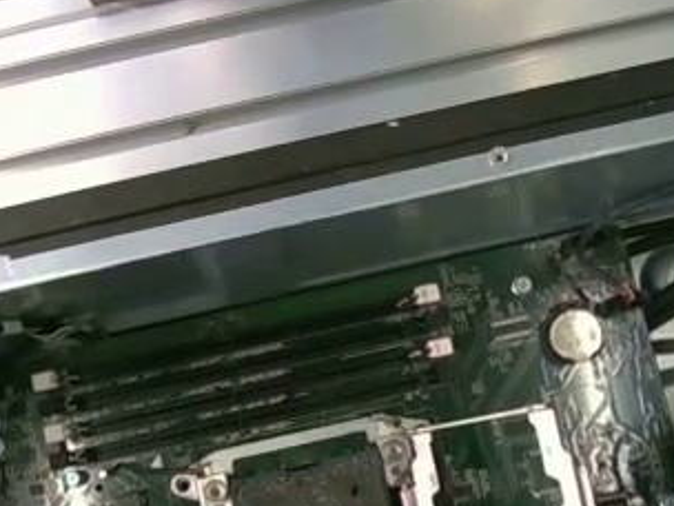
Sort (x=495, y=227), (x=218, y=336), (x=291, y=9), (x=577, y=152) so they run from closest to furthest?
(x=577, y=152)
(x=495, y=227)
(x=218, y=336)
(x=291, y=9)

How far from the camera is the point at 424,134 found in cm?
20.6

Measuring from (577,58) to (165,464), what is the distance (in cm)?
23.7

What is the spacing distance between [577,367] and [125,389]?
0.577 ft

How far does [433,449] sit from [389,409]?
23 mm

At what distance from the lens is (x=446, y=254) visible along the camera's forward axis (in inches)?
13.94

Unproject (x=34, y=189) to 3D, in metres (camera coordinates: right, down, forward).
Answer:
(-0.127, -0.026, 0.367)

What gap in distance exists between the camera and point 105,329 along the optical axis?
338 mm

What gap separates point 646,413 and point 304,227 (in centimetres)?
20.1

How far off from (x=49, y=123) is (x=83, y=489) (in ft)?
0.513

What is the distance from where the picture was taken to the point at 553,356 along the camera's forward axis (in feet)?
1.136

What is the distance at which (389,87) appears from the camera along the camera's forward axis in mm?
384

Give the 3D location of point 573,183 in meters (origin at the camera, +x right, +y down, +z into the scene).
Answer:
(0.065, -0.019, 0.253)

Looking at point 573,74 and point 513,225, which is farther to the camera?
point 573,74

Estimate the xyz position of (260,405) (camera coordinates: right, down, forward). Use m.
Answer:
(-0.030, 0.059, 0.336)

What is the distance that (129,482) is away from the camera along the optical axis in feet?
1.074

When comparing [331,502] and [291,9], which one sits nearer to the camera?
[331,502]

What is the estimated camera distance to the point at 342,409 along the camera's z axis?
0.337 metres

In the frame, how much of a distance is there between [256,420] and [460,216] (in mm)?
114

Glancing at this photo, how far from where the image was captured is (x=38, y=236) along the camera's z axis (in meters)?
0.197

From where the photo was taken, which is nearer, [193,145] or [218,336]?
[218,336]

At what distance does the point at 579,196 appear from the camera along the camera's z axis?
0.938 ft

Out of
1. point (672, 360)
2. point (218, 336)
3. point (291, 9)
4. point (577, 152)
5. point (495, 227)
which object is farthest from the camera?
point (291, 9)
